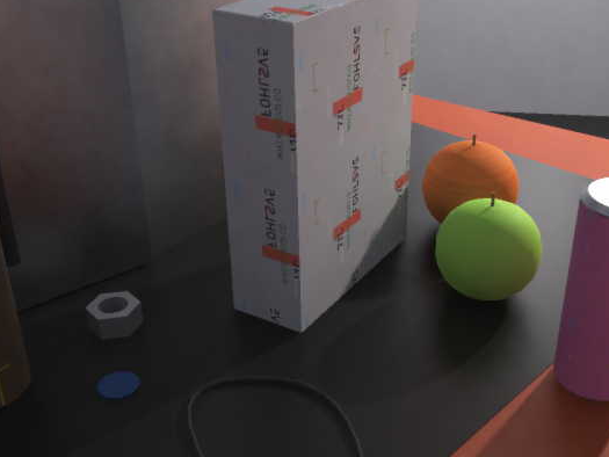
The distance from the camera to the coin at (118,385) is 52.3 centimetres.
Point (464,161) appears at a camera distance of 65.2 centimetres.
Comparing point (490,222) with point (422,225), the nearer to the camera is point (490,222).
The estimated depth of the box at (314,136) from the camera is 51.8 centimetres.
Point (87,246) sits 61.5 centimetres from the camera.
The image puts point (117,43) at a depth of 57.0 centimetres.
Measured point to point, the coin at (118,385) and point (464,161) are 31.6 centimetres apart.
